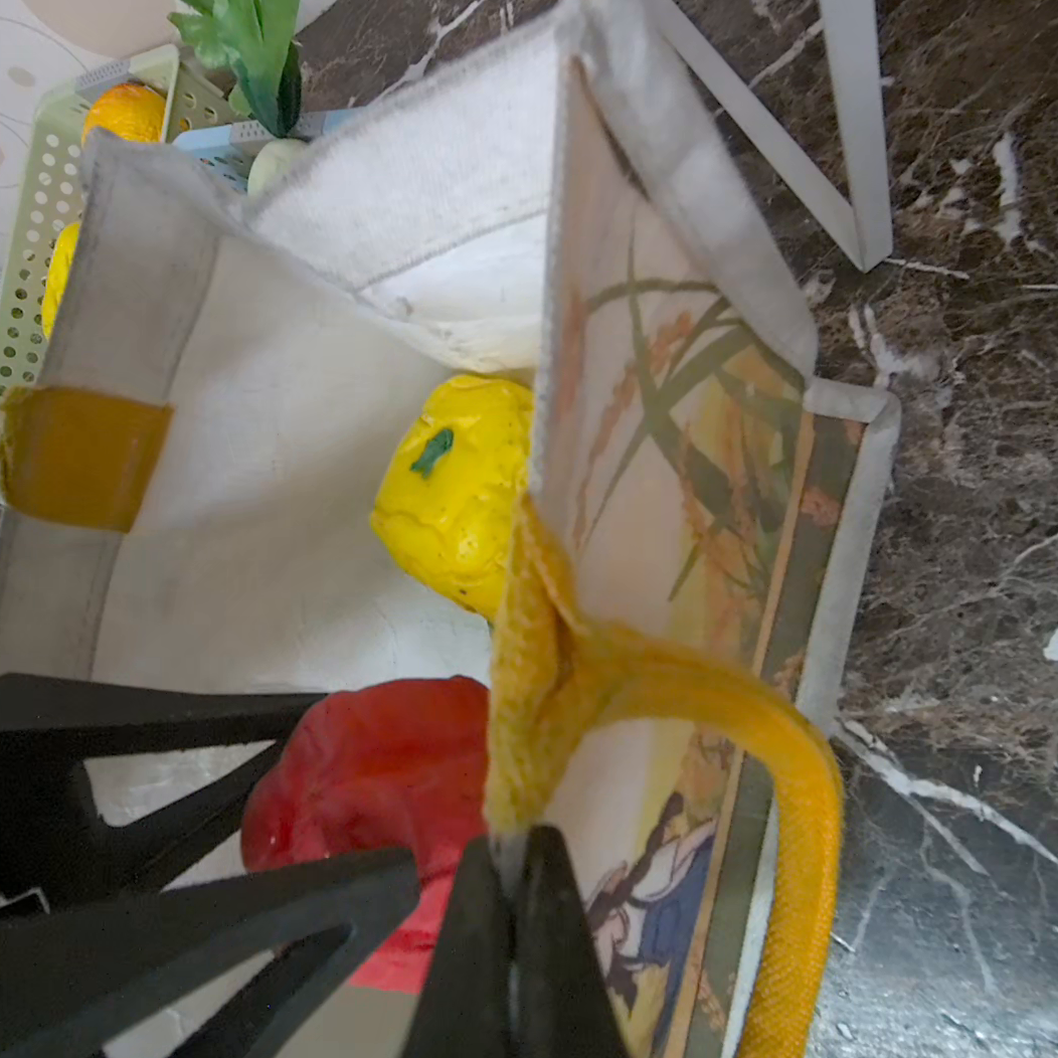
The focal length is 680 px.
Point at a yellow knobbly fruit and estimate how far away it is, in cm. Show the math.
Location: (459, 469)
Edge pixels: (431, 586), (472, 375)
Span in the image = sqrt((472 - 431)^2 + (586 - 375)^2) = 215 px
True span: about 5.5 cm
Depth = focal length * true span / span in the image = 680 * 5.5 / 215 = 17.4 cm
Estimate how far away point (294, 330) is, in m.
0.198
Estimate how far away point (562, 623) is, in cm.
8.4
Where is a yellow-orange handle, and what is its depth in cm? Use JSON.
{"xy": [579, 674], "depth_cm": 8.5}
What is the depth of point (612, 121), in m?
0.097
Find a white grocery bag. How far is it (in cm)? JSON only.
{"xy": [285, 314], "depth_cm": 19.4}
